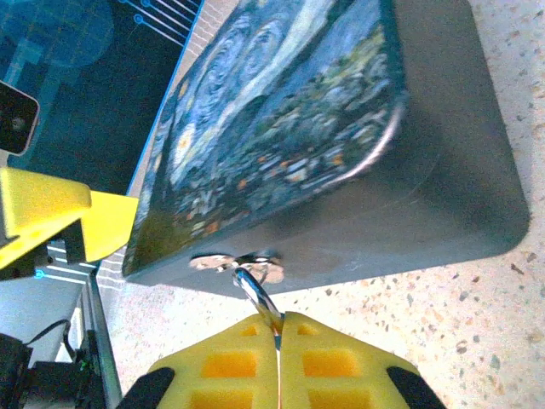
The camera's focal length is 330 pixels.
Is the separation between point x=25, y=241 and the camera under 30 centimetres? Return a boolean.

True

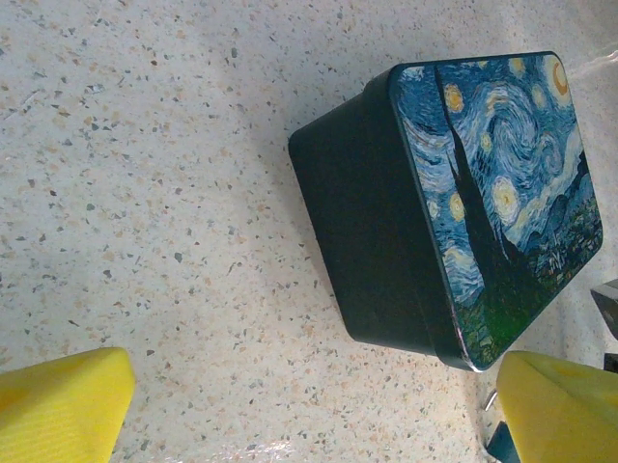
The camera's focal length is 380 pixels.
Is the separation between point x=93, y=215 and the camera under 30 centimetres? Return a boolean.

True

